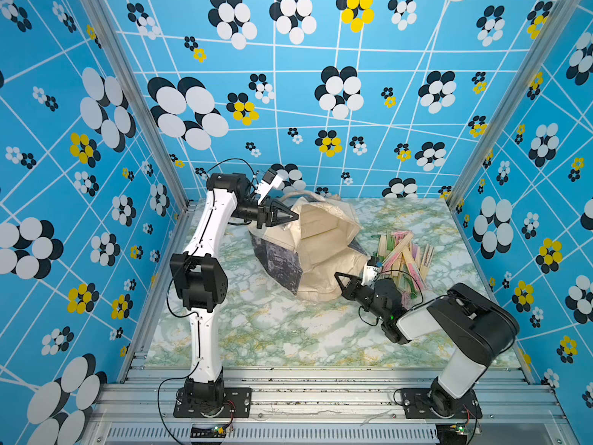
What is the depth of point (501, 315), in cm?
49.8
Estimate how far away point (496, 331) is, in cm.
47.5
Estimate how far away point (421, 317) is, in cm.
60.6
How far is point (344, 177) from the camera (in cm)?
117.2
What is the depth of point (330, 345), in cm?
85.5
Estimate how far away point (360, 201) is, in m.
1.25
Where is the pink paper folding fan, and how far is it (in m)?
(402, 239), 1.051 m
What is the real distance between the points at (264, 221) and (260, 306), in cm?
35.7
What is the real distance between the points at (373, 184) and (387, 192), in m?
0.08
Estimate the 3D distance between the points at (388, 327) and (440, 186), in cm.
74.5
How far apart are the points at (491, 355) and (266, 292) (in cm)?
66.3
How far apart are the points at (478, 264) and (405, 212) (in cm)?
34.0
